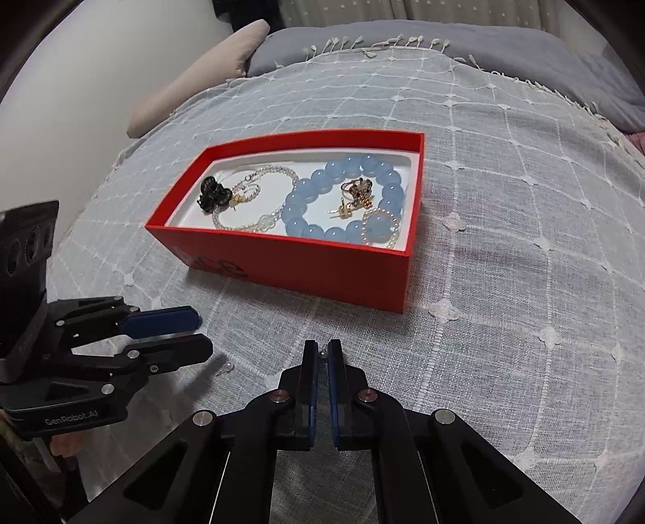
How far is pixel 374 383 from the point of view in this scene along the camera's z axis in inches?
4.65

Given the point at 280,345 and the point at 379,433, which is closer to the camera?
the point at 379,433

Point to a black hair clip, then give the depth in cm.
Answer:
[214,196], 15.6 cm

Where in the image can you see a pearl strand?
(258,202)

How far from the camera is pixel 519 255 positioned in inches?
4.90

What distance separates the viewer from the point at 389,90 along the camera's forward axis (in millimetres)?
276

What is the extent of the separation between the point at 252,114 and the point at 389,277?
0.399m

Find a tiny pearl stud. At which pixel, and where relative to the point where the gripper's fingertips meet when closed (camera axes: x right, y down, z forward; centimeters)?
(229,367), offset (-6.1, 1.6, 1.4)

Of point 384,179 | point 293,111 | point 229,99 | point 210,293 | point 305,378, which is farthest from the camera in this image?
point 229,99

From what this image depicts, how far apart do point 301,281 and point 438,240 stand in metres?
0.090

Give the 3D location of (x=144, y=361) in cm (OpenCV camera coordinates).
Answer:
(-9.3, 4.0, 10.1)

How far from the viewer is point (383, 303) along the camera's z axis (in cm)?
12.8

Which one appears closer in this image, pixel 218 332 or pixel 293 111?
pixel 218 332

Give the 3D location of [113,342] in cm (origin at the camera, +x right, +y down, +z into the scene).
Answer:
(-21.7, 5.9, 18.3)

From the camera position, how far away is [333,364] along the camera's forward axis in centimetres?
9.9

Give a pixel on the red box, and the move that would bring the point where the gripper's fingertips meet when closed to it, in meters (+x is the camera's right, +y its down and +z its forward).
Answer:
(323,270), offset (-0.002, -0.043, -0.012)

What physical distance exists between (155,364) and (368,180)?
153 mm

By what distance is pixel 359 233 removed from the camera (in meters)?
0.118

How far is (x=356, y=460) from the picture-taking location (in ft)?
0.328

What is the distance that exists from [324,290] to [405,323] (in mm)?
48

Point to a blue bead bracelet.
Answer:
(343, 202)

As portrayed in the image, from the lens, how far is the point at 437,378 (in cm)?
11.0

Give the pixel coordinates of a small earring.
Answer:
(323, 356)
